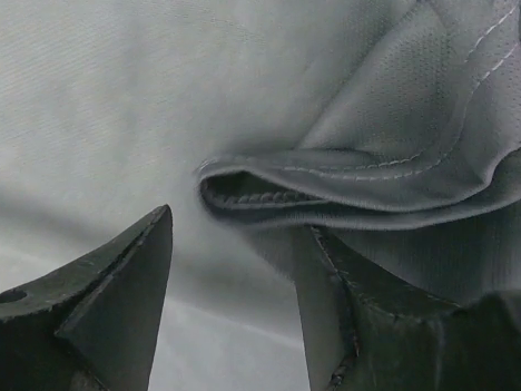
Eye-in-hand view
Taken left-right from the claw, the grey cloth seen at (445,158) is located 6.3 cm to the right.
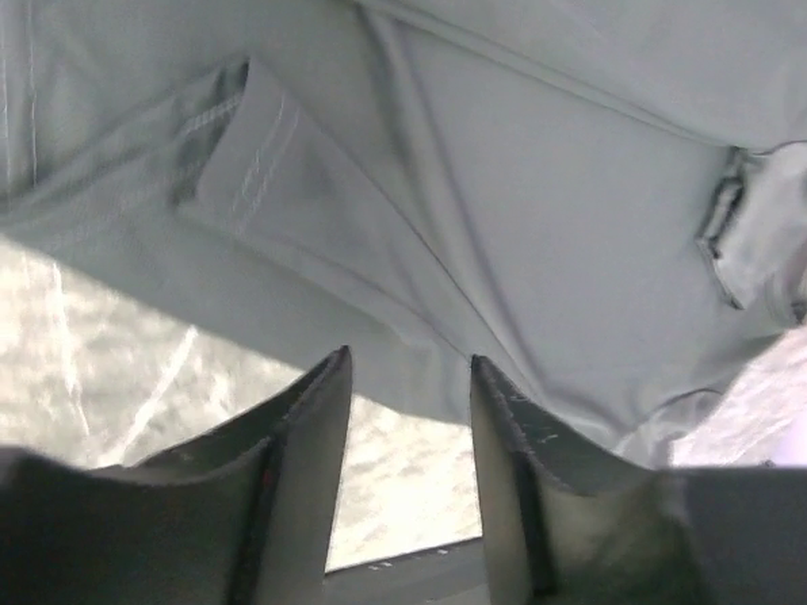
Taken left-right from the claw, the grey cloth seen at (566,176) is located 7.4 cm to the right.
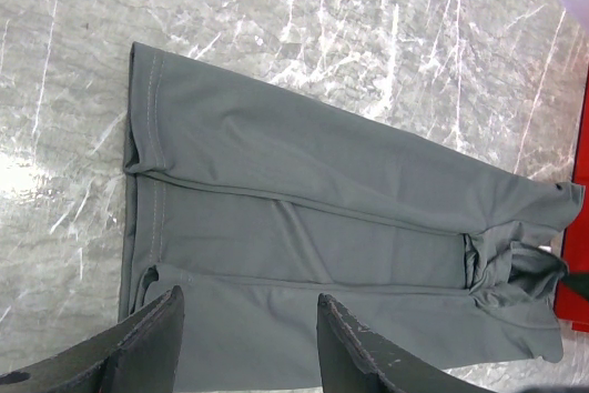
Taken left-right from the claw, the grey cloth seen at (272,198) is located 0.8 cm to the right.
